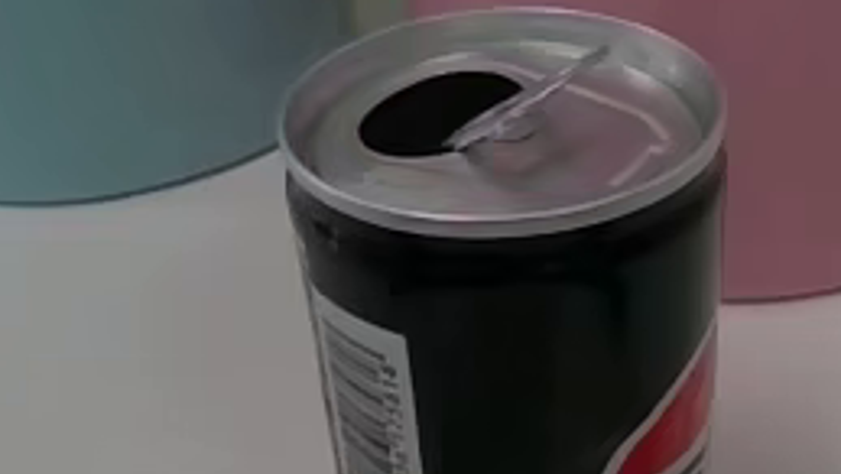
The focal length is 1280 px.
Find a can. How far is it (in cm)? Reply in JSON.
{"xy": [511, 394], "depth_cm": 14.1}
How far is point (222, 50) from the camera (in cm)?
32.8
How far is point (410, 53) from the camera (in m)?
0.165
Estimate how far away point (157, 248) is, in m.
0.316
